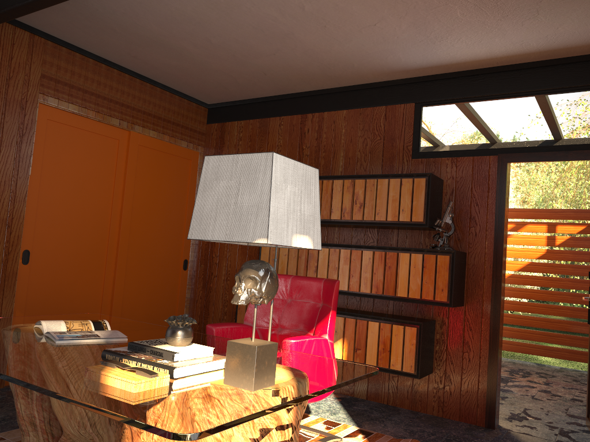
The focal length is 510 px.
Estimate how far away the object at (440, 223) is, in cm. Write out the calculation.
Edge pixels: (450, 201), (445, 250)
Physical size ≈ 34.9 cm
Apparent size = √((450 − 445)² + (250 − 201)²) = 49 px
Depth = focal length × physical size / apparent size = 510 × 34.9 / 49 = 363.2 cm
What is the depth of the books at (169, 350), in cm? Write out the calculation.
Edge pixels: (128, 342), (211, 356)
Physical size ≈ 31.0 cm
Apparent size = √((211 − 128)² + (356 − 342)²) = 84 px
Depth = focal length × physical size / apparent size = 510 × 31.0 / 84 = 188.2 cm
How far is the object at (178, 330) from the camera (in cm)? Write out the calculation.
Edge pixels: (181, 315), (181, 346)
Physical size ≈ 11.7 cm
Apparent size = 346 − 315 = 31 px
Depth = focal length × physical size / apparent size = 510 × 11.7 / 31 = 192.5 cm
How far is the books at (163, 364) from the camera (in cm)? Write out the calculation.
Edge pixels: (102, 359), (223, 369)
Physical size ≈ 44.7 cm
Apparent size = √((223 − 102)² + (369 − 359)²) = 121 px
Depth = focal length × physical size / apparent size = 510 × 44.7 / 121 = 188.4 cm
